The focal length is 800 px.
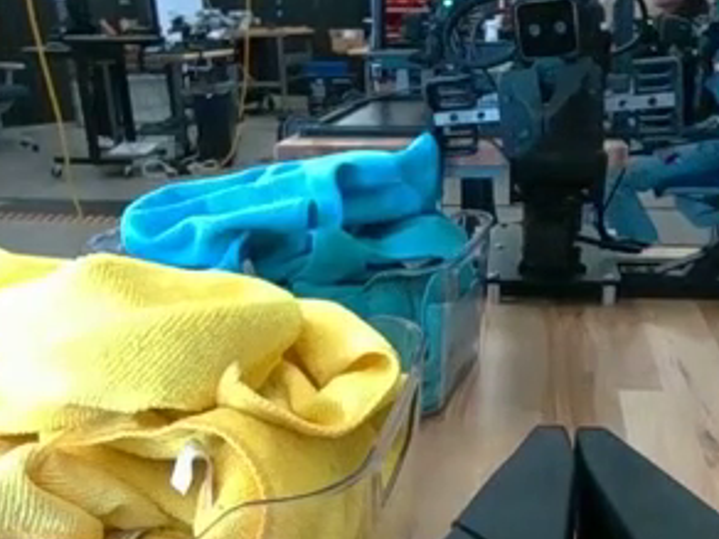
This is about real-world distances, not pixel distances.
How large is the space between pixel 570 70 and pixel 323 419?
0.354 meters

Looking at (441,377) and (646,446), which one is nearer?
(646,446)

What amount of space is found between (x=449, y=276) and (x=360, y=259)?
0.189 feet

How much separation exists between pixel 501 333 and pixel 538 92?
0.691ft

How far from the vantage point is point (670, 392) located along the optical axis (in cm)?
53.4

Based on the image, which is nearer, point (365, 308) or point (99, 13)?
point (365, 308)

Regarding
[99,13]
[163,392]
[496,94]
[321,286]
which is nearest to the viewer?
[163,392]

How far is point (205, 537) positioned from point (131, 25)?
4.961 metres

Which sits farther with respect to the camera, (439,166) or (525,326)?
(525,326)

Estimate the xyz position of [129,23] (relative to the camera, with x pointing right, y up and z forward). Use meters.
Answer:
(-1.242, 1.361, 4.854)

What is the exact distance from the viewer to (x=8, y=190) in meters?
5.204

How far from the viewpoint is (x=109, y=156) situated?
5.256m

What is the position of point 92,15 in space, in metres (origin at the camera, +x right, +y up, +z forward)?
(-1.415, 1.372, 4.788)

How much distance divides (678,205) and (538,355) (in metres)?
2.635

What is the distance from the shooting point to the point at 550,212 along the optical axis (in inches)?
28.49

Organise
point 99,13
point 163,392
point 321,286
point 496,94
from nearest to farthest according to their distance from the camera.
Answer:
point 163,392 < point 321,286 < point 496,94 < point 99,13

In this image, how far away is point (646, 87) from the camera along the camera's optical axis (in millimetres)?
583

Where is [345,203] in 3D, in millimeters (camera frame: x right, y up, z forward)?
(-6, 42, 529)

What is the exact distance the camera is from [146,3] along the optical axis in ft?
15.782

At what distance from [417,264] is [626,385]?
0.179 m

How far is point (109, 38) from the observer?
4.752 meters

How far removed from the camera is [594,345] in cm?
62.3

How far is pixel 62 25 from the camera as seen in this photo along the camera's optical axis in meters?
4.769
